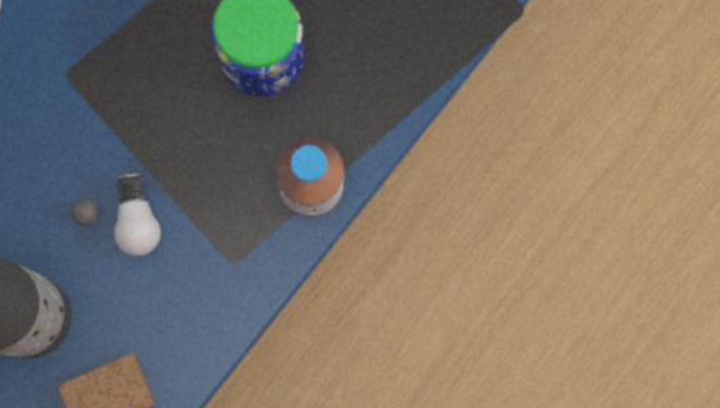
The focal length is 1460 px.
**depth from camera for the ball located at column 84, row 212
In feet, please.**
Approximately 4.4 ft.

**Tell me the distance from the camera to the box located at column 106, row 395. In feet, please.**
Approximately 4.3 ft.

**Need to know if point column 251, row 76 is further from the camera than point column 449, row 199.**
Nope.

